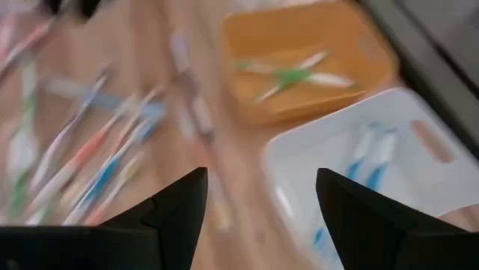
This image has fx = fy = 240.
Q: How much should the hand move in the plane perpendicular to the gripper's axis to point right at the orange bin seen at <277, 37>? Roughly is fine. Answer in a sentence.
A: The move is 5 cm to the right and 7 cm up.
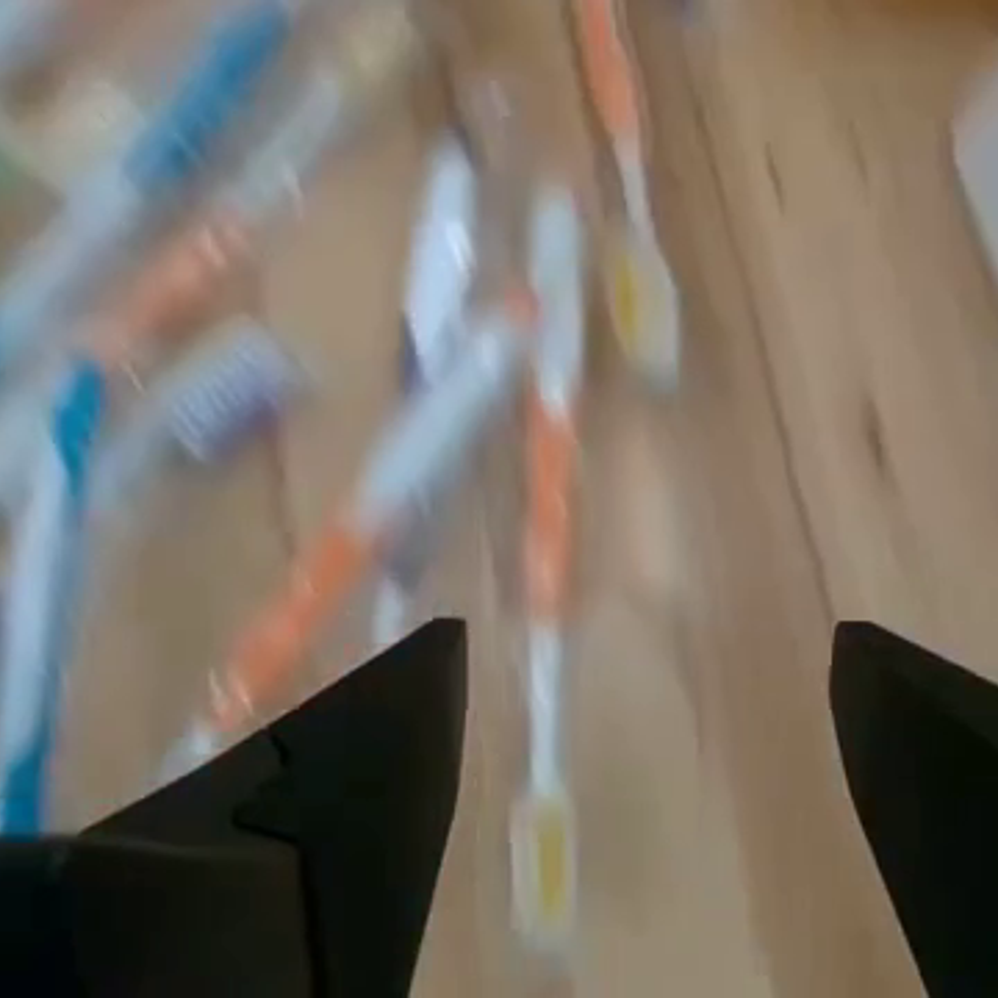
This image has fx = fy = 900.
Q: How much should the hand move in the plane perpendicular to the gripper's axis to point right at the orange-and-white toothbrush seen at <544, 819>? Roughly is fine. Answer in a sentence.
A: The move is 2 cm to the left and 8 cm down.
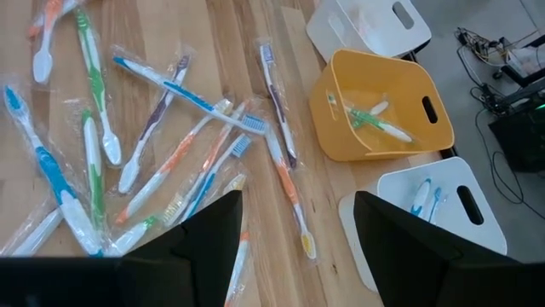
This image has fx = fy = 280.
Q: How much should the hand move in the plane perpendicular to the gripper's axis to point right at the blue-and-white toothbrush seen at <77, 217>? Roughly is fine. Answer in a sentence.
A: The move is 17 cm to the left and 7 cm down.
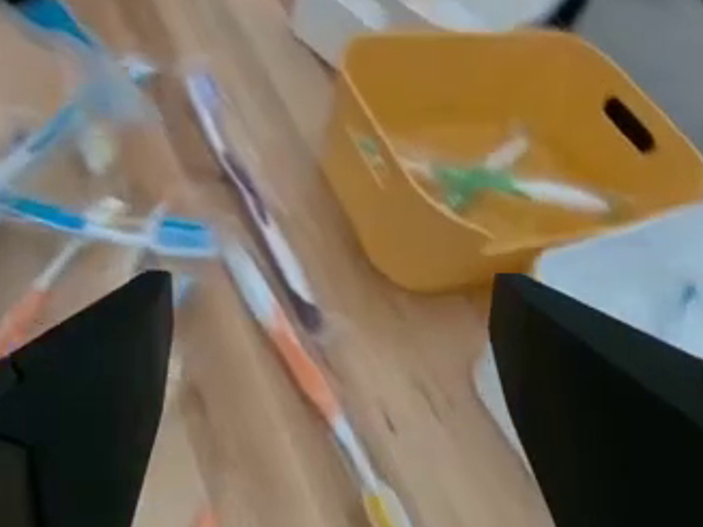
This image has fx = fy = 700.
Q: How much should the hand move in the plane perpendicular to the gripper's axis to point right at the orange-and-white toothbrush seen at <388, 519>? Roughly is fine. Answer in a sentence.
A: The move is 4 cm to the right and 18 cm down.
